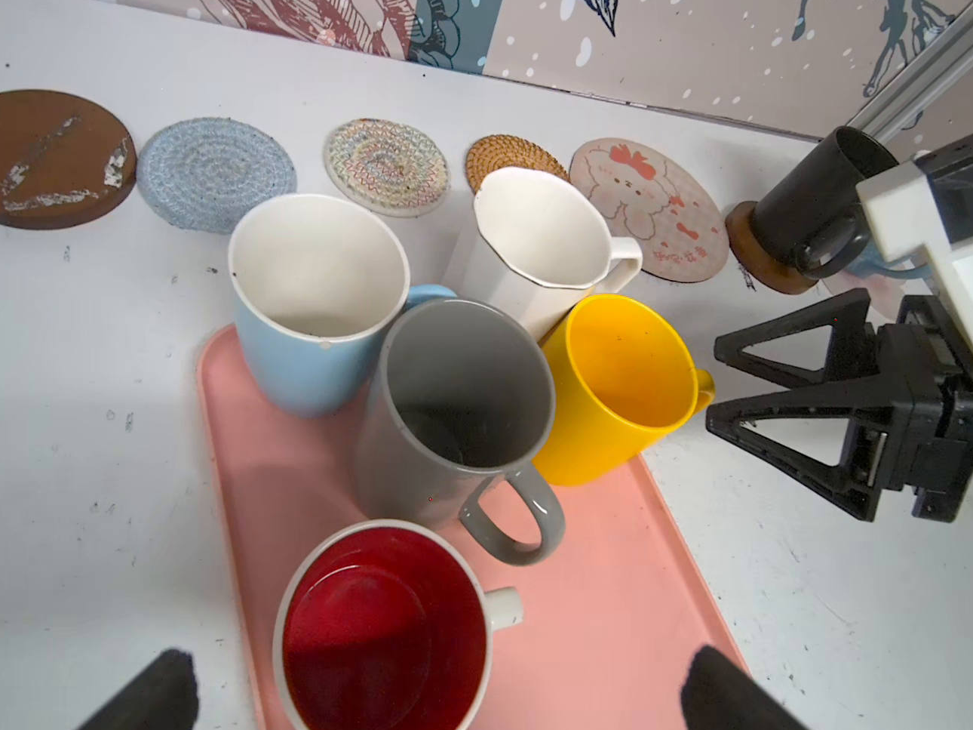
The approach depth from the fingertips to the red-lined cup is about 12.6 cm.
The side offset from the fingertips to the dark brown disc coaster at (34,152) works out to 25.7 cm left.
Along the gripper's pointing direction, the blue handled mug at (315,256) lies ahead of the fingertips by 22.2 cm.
The forward offset of the yellow mug at (632,385) from the gripper's fingertips along the gripper's pointing direction is 21.1 cm.
Getting the TCP in line with the blue handled mug at (315,256) takes 6.3 cm left and 1.8 cm up.
